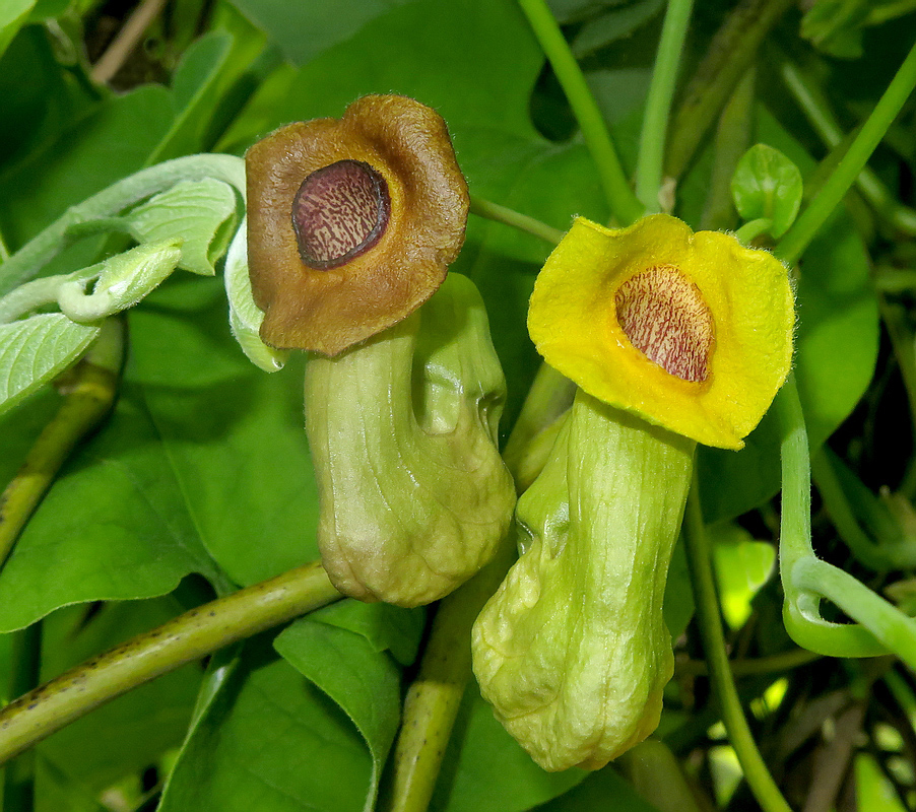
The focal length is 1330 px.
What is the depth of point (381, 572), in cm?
12.2
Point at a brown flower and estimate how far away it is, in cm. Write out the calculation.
Position in the image: (352, 221)
Edges: (281, 347), (417, 102)
Apparent span = sqrt((417 - 281)^2 + (347 - 102)^2) = 280 px
Real span ≈ 2.7 cm
Distance = focal length * real span / apparent span = 1330 * 2.7 / 280 = 12.8 cm
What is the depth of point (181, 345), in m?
0.174
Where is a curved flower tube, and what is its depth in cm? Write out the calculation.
Position in the image: (624, 471)
Edges: (542, 763), (689, 231)
Apparent span = sqrt((689 - 542)^2 + (763 - 231)^2) = 552 px
Real span ≈ 5.1 cm
Distance = focal length * real span / apparent span = 1330 * 5.1 / 552 = 12.3 cm
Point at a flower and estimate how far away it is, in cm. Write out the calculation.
Position in the image: (668, 324)
Edges: (538, 275), (788, 370)
Apparent span = sqrt((788 - 538)^2 + (370 - 275)^2) = 267 px
Real span ≈ 2.4 cm
Distance = focal length * real span / apparent span = 1330 * 2.4 / 267 = 12.0 cm
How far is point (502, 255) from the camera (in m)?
0.168
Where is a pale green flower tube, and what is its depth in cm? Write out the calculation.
Position in the image: (589, 592)
Edges: (552, 768), (626, 412)
Apparent span = sqrt((626 - 552)^2 + (768 - 412)^2) = 364 px
Real span ≈ 3.4 cm
Distance = focal length * real span / apparent span = 1330 * 3.4 / 364 = 12.4 cm
